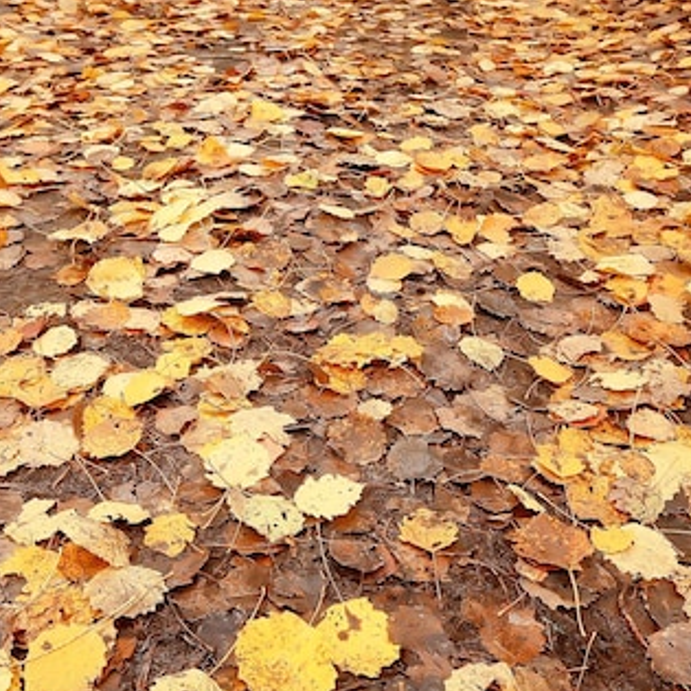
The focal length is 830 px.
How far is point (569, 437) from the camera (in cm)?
55.6
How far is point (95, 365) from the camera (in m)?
0.598
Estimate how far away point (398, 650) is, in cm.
43.3
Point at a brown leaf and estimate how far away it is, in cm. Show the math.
Position in the image: (551, 542)
Edge pixels: (510, 534), (593, 549)
Apparent size = sqrt((593 - 510)^2 + (549 - 534)^2) = 84 px
True size ≈ 5.0 cm
Depth = focal length * true size / apparent size = 830 * 5.0 / 84 = 49.4 cm
